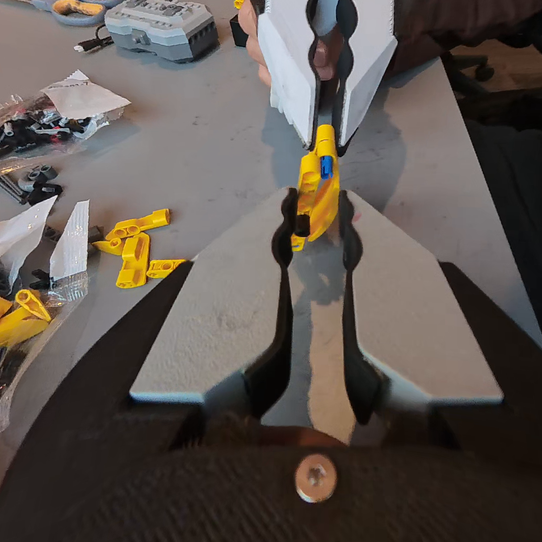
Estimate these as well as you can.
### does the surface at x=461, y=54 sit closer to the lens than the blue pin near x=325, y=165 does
No.

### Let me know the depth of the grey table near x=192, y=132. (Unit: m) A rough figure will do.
It's about 0.28 m away.

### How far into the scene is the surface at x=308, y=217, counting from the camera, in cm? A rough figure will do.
Close to 14 cm.

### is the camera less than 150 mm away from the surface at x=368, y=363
Yes.

